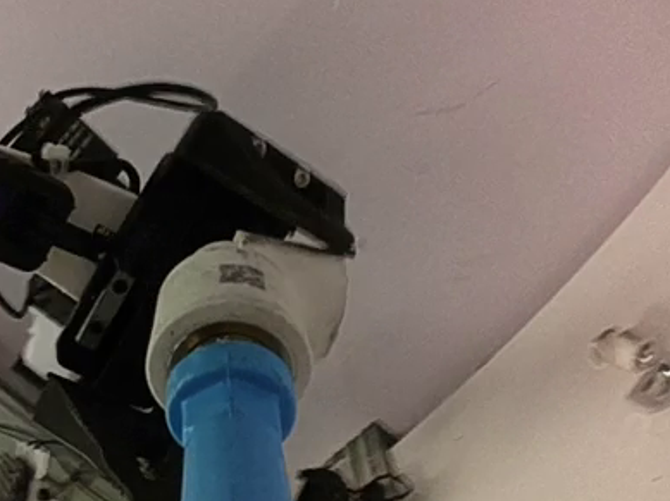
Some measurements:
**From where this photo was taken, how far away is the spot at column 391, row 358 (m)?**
about 0.779 m

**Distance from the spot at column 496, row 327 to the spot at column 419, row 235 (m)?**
about 0.173 m

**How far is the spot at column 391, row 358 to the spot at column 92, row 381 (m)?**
about 0.595 m

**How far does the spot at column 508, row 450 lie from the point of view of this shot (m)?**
about 0.659 m

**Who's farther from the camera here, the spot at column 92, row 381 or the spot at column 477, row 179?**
the spot at column 477, row 179

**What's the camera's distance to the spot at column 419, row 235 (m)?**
about 0.720 m

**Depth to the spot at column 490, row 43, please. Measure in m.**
about 0.644 m

